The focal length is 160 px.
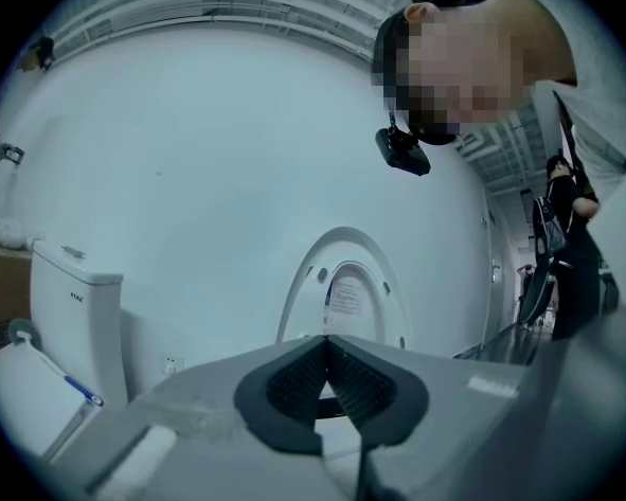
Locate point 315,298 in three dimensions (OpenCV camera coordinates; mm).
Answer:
(5, 115, 376)

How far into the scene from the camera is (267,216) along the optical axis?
49.2 centimetres

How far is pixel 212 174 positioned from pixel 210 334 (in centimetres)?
49.7

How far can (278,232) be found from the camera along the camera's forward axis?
19.51 inches

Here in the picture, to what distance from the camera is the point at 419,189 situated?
0.79 meters

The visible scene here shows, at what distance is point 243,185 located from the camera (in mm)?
478

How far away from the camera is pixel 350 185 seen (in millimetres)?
612

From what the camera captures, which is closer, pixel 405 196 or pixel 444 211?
pixel 405 196

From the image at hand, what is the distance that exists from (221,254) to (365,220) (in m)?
0.53

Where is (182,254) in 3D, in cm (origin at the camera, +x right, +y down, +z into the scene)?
(-38.2, 1.1, 39.9)

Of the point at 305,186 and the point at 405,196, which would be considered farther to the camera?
the point at 405,196

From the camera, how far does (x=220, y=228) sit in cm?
44.3

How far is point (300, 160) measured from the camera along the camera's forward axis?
0.56 metres

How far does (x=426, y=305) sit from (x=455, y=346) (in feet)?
2.03

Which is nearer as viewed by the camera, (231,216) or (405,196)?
(231,216)

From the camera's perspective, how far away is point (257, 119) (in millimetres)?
520

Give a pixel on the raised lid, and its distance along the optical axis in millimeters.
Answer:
(343, 287), 478 millimeters

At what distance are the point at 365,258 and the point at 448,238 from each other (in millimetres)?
779
